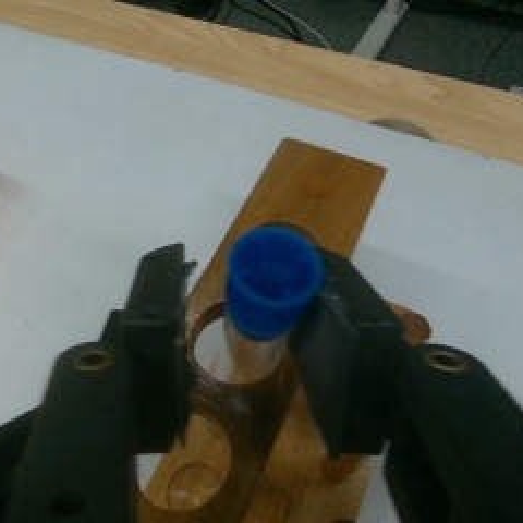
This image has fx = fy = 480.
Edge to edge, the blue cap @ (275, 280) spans 0.015 metres.
